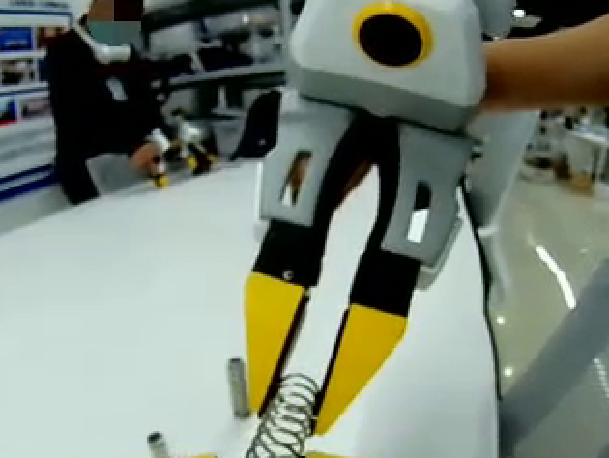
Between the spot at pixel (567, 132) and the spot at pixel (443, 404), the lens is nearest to the spot at pixel (443, 404).
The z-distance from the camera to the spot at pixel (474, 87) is 0.14 m.
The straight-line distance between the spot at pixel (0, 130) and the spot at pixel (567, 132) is 5.88 m.
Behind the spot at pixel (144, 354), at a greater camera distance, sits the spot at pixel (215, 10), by 2.14 m.
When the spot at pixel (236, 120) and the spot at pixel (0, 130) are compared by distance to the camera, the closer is the spot at pixel (0, 130).
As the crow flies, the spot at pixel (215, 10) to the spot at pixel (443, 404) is 2.89 m.
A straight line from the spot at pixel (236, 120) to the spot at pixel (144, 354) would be 2.32 m long.
